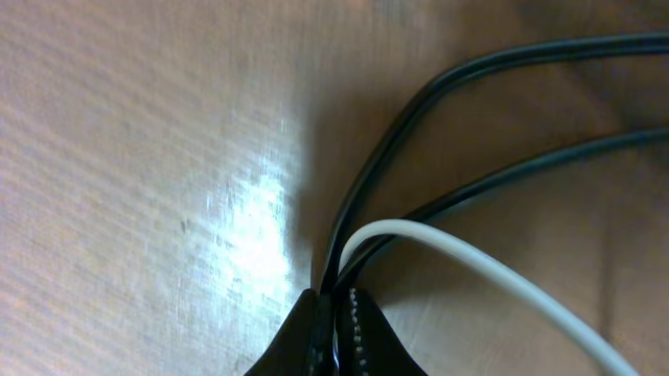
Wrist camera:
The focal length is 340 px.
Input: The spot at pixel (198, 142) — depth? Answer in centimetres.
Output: 9.2cm
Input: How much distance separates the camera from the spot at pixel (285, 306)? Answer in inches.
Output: 4.0in
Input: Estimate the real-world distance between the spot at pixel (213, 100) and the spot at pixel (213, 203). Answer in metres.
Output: 0.028m
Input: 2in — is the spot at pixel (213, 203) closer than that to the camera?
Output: No
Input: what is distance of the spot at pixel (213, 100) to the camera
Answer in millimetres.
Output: 88mm
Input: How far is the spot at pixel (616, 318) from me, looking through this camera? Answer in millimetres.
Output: 91mm
